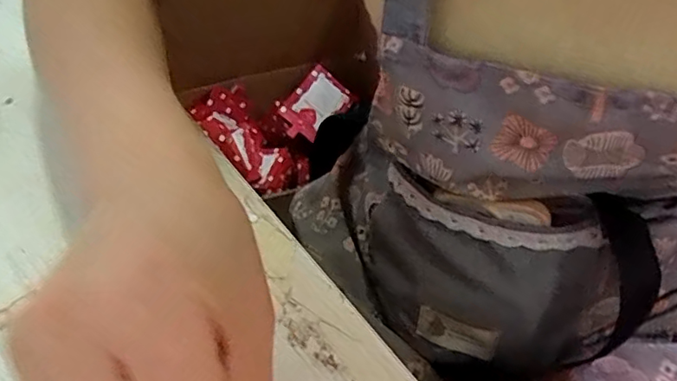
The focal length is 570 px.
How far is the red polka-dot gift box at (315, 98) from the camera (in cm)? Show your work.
Opposite edges: (286, 134), (339, 82)
Real size ≈ 14.5 cm
Size in the image = √((339 - 286)² + (134 - 82)²) = 74 px
Distance from the camera = focal length × real size / size in the image = 570 × 14.5 / 74 = 111.7 cm
